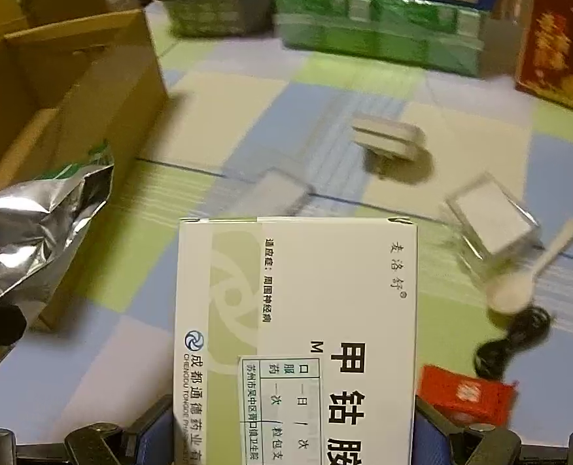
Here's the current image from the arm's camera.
- Is the spot at 258,453 nearer the camera than the spot at 131,464, or is it the reverse?
- the spot at 131,464
- what is distance between the spot at 248,138 and the spot at 174,441
Measure in inches.
- 16.7 in
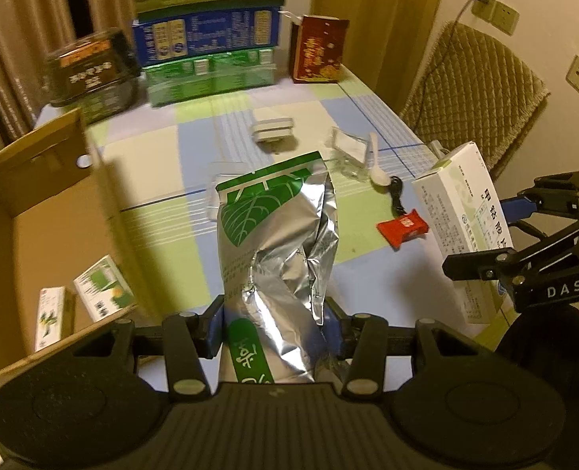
- Is the spot at 372,256 nearer the camera than the spot at 418,206, or is it the reverse?
- the spot at 372,256
- what is distance between the spot at 418,206 and the spot at 108,138
Measure in inches.
- 21.9 in
